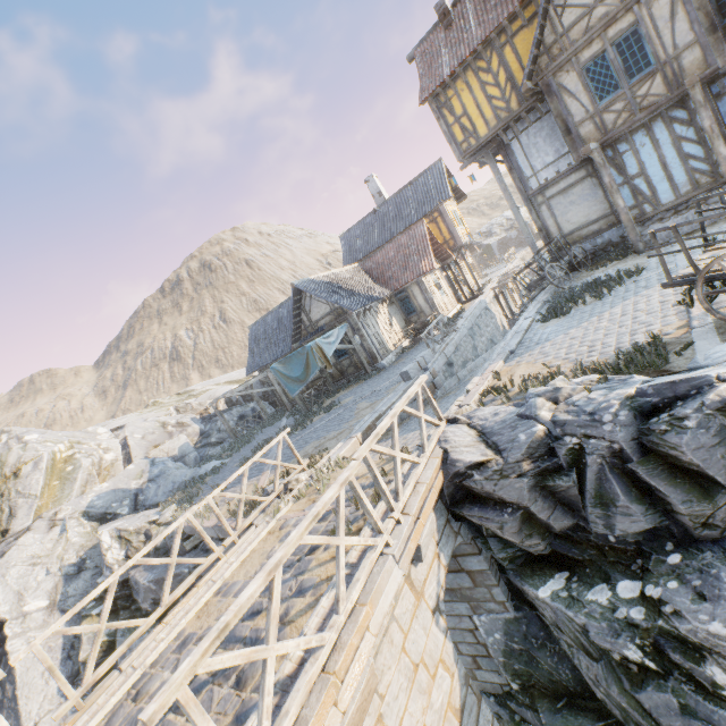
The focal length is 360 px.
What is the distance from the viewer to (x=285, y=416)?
2222 centimetres

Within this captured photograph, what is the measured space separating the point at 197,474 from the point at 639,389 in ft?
60.1

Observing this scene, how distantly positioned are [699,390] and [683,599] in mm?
2648

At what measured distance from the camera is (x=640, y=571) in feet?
17.5

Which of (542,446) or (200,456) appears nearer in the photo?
(542,446)

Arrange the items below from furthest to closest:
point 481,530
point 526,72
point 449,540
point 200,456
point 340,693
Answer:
point 200,456 > point 526,72 > point 481,530 > point 449,540 > point 340,693

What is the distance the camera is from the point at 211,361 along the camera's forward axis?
7788 centimetres

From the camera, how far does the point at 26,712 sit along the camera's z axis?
11391 mm

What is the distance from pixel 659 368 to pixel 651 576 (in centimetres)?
299

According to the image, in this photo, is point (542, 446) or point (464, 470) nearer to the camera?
point (542, 446)

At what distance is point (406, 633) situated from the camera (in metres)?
4.68

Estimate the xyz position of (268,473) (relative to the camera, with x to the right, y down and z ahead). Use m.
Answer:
(-3.12, 3.64, 11.96)

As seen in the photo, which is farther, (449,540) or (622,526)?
(449,540)

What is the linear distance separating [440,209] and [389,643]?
25826mm

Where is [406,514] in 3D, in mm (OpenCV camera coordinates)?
(628, 2177, 5219)

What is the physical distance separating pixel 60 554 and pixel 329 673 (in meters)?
17.8

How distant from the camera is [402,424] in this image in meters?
11.1

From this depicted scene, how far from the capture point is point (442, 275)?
84.9 ft

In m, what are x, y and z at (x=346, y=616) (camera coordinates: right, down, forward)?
(-0.17, 2.65, 3.79)

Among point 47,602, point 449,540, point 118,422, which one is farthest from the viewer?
point 118,422

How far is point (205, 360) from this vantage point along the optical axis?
78.8 metres

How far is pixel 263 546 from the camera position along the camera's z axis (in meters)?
6.91

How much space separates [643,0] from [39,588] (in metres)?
28.5
